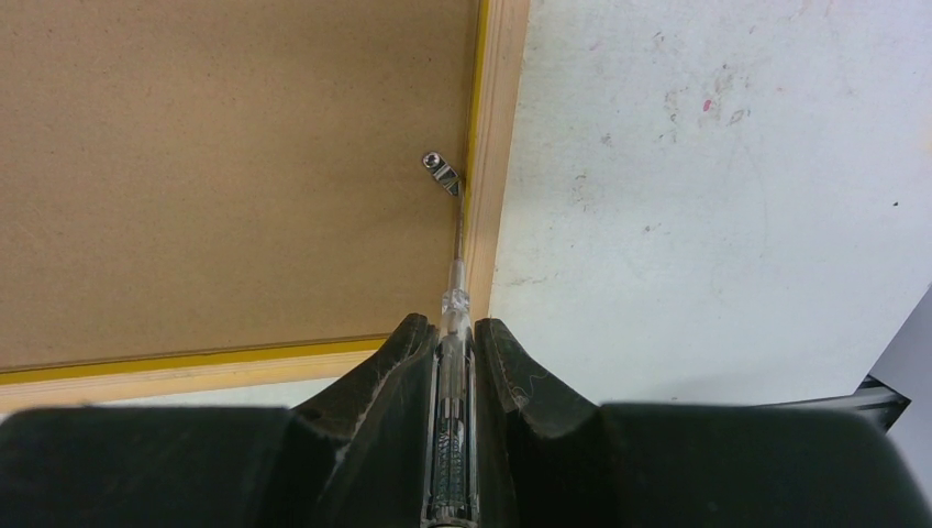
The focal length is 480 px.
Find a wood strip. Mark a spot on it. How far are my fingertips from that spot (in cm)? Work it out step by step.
Where the fingertips would meet: pixel (452, 322), depth ≈ 14.9 cm
Wood strip: pixel (502, 24), depth ≈ 17.9 cm
Ahead = object depth - fingertip depth = 17.9 - 14.9 = 3.0 cm
Right of the fingertips ≈ 1.8 cm
Down from the fingertips ≈ -10.8 cm
Straight-line distance = sqrt(ahead^2 + right^2 + down^2) = sqrt(3.0^2 + 1.8^2 + (-10.8)^2) = 11.4 cm
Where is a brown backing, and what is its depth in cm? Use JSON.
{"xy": [228, 211], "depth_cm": 18.5}
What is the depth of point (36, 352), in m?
0.193
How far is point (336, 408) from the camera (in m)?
0.073
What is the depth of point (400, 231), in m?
0.210
